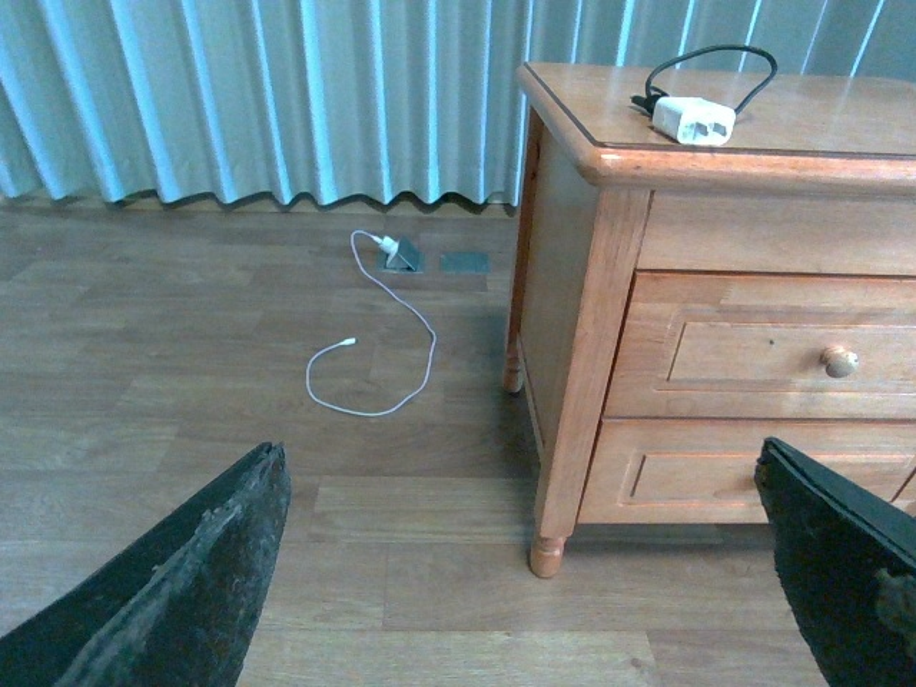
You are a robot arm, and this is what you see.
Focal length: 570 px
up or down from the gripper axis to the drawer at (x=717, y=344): down
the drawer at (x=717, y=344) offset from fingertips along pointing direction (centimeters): 34.2
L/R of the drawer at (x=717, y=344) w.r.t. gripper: right
